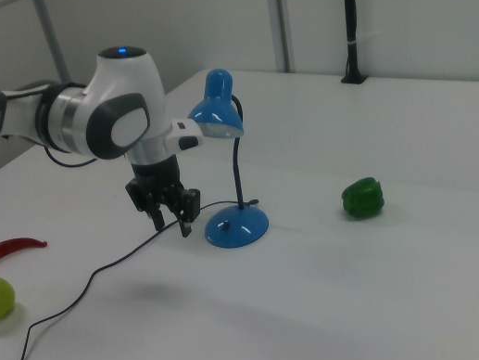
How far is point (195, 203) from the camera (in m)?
0.975
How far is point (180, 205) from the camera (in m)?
0.989
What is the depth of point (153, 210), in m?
1.008
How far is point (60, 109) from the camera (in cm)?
77.9
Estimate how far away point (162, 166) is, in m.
0.916
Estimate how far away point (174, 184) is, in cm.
95.0
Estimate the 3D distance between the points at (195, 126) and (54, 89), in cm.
22.2
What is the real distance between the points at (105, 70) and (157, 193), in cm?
25.3
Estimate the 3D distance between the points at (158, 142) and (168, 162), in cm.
4.9
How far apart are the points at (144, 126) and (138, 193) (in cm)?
22.0
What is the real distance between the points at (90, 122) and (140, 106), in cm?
7.8
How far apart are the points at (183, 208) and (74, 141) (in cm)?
27.0
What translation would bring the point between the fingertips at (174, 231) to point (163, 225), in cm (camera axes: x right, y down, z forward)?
-2.3, -1.1, 1.2
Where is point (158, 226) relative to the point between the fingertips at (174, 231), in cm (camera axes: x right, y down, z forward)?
-2.9, -0.9, -0.1
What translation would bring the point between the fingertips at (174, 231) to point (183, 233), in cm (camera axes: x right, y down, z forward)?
2.2, 0.2, -2.6
